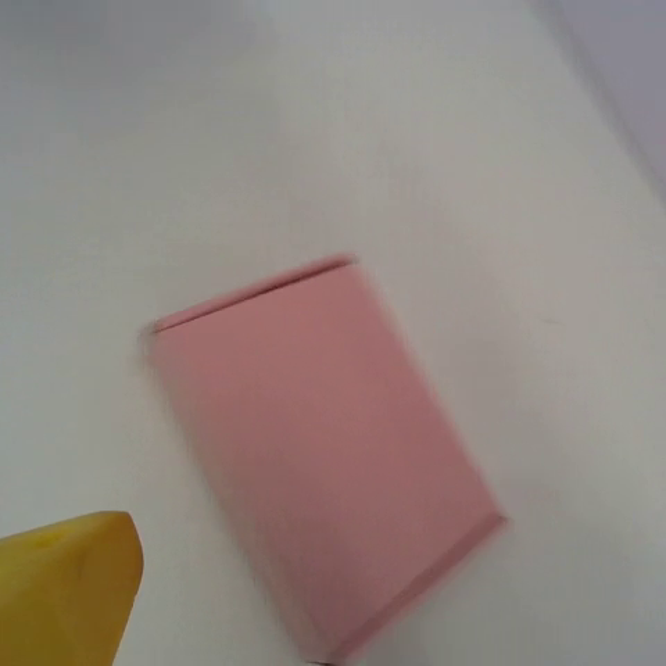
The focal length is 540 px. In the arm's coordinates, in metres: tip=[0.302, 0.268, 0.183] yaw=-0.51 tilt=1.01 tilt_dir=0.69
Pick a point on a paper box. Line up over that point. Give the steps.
Paper box: pixel (319, 443)
Where the gripper would land: (220, 571)
Error right in the image ≈ 0.038 m
Error up in the image ≈ 0.058 m
Image right, in the arm's axes = (cos(yaw), sin(yaw)) = (cos(-0.51), sin(-0.51)) = (0.873, -0.488)
Image up, in the arm's axes = (-sin(yaw), cos(yaw)) = (0.488, 0.873)
Move = error right × image right + error up × image up = 0.038 × (0.873, -0.488) + 0.058 × (0.488, 0.873) = (0.061, 0.032) m
Goal = tip + move = (0.302, 0.268) + (0.061, 0.032) = (0.363, 0.300) m
Distance to move = √(0.061² + 0.032²) = 0.069 m
Lined up to begin with (within 0.02 m)? 0.069 ≥ 0.02, so no
